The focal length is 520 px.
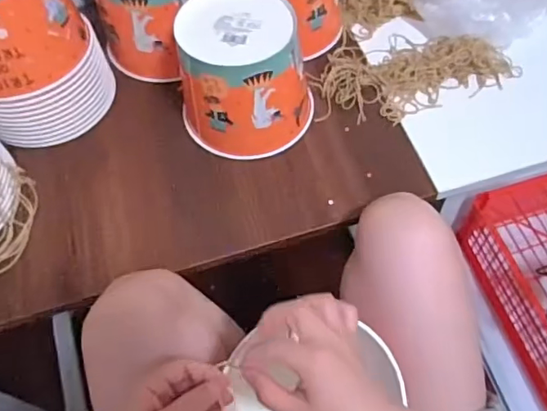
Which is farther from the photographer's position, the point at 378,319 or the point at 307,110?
the point at 307,110

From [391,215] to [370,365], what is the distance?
140 millimetres

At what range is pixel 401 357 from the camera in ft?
1.546

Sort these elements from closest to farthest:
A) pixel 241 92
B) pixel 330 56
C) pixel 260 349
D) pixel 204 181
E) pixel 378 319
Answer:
1. pixel 260 349
2. pixel 378 319
3. pixel 241 92
4. pixel 204 181
5. pixel 330 56

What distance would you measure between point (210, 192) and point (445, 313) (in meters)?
0.295

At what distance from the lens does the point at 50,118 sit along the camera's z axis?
0.661 m

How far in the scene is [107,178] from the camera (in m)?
0.630

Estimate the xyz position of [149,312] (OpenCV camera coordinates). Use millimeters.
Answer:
(-106, 92, 466)

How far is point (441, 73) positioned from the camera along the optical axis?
0.677m

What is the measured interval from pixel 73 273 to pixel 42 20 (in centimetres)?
26.5

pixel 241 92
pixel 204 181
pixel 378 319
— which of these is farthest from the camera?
pixel 204 181

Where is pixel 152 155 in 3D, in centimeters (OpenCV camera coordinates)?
(-14.3, -6.0, 64.2)

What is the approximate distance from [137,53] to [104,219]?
9.05 inches

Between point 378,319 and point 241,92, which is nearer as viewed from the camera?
point 378,319

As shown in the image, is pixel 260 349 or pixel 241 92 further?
pixel 241 92

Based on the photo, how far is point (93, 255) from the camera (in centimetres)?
58.1

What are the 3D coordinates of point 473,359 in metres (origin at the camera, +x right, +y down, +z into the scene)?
(0.207, 0.158, 0.524)

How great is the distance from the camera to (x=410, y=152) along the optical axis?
625 mm

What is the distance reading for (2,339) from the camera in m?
0.835

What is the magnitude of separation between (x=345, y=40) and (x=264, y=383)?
20.21 inches

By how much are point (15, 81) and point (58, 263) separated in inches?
7.88

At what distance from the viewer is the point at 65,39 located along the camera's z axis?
0.589 m

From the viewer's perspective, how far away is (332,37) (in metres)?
0.723
